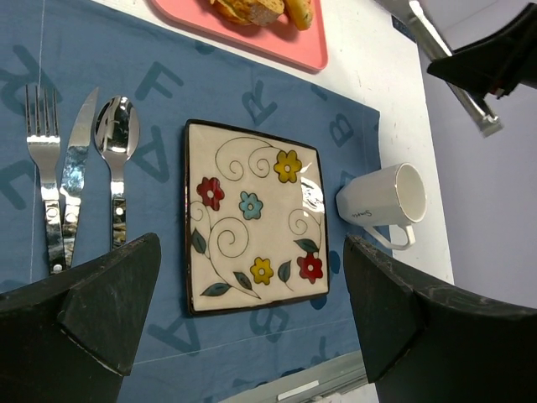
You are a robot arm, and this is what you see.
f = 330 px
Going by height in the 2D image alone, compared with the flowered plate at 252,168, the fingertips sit lower.
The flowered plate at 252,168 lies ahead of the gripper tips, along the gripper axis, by 21.8 cm.
